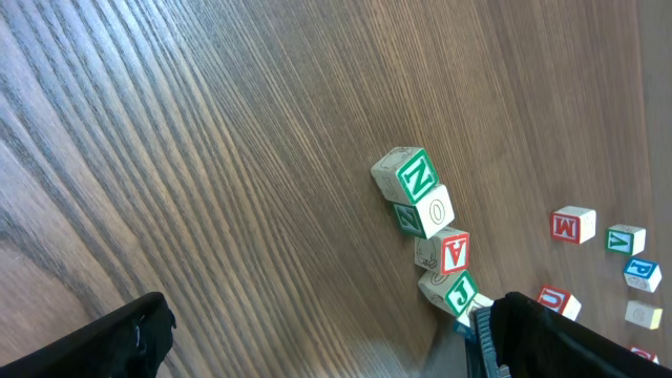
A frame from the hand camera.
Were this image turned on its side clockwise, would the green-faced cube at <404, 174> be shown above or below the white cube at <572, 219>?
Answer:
above
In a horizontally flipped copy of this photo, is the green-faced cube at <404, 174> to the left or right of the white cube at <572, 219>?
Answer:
right
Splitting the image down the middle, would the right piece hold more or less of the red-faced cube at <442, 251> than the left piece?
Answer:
more
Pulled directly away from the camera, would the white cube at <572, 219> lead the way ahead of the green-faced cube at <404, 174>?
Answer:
yes
